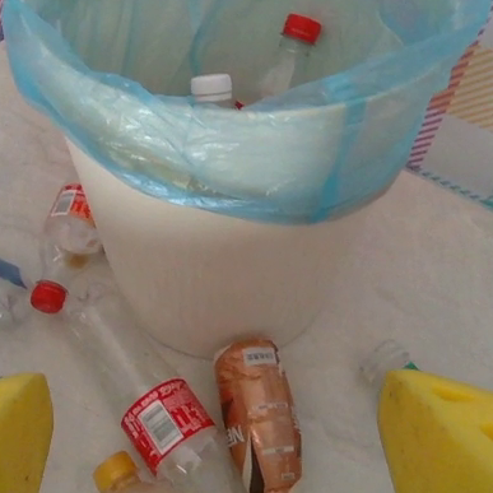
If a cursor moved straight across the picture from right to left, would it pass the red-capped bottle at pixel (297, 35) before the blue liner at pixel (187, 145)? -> yes
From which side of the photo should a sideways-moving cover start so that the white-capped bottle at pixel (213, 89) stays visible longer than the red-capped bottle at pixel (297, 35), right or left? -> right
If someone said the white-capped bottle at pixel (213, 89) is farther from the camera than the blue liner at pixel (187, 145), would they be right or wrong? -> right
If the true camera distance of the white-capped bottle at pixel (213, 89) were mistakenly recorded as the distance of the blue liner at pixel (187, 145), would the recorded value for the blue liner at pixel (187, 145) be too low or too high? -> too high
